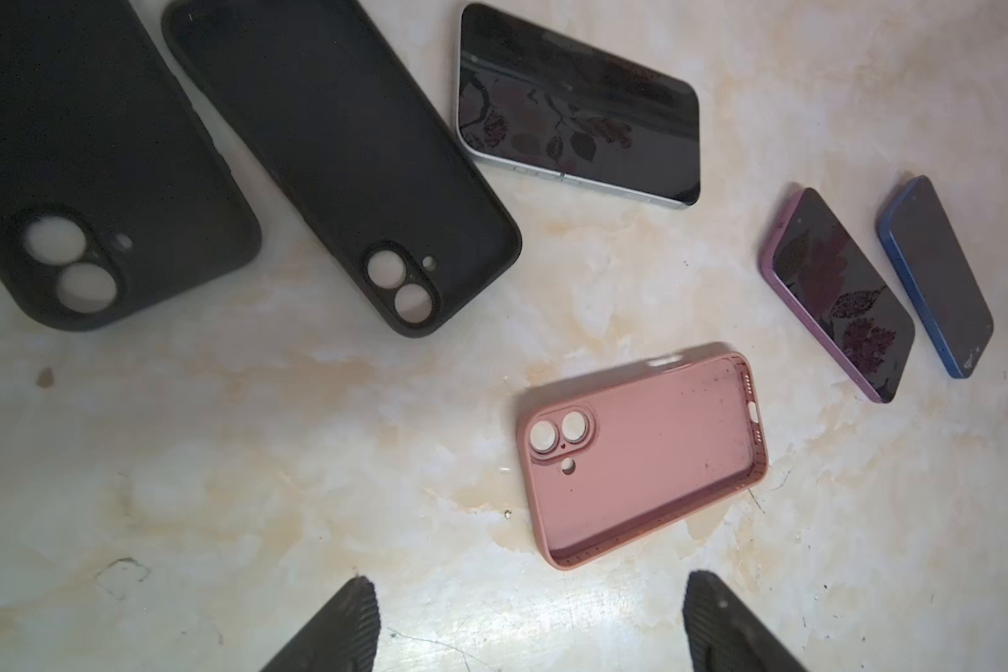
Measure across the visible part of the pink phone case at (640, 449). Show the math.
Physical span ~ 7.8 cm
Opposite edges: (613, 384), (671, 522)
Span in the image = sqrt((671 - 613)**2 + (522 - 384)**2) = 150 px
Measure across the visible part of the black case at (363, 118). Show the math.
Physical span ~ 7.4 cm
Opposite edges: (280, 185), (413, 79)
Span in the image = sqrt((413 - 280)**2 + (185 - 79)**2) = 170 px
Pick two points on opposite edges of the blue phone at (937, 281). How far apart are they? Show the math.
Physical span ~ 15.0 cm
Opposite edges: (897, 194), (976, 364)
Span in the image = sqrt((976 - 897)**2 + (364 - 194)**2) = 187 px
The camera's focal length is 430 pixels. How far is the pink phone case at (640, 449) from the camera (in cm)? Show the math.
Depth = focal length * physical span / span in the image = 430 * 7.8 / 150 = 22.4 cm
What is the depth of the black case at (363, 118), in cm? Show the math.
Depth = focal length * physical span / span in the image = 430 * 7.4 / 170 = 18.7 cm
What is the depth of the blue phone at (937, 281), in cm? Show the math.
Depth = focal length * physical span / span in the image = 430 * 15.0 / 187 = 34.5 cm
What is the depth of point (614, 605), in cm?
21.9
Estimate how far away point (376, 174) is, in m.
0.186
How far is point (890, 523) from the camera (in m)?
0.304
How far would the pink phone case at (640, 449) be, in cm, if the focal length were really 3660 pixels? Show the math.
Depth = focal length * physical span / span in the image = 3660 * 7.8 / 150 = 190.3 cm
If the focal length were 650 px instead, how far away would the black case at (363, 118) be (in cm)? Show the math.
Depth = focal length * physical span / span in the image = 650 * 7.4 / 170 = 28.3 cm
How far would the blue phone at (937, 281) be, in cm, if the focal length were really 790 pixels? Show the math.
Depth = focal length * physical span / span in the image = 790 * 15.0 / 187 = 63.4 cm
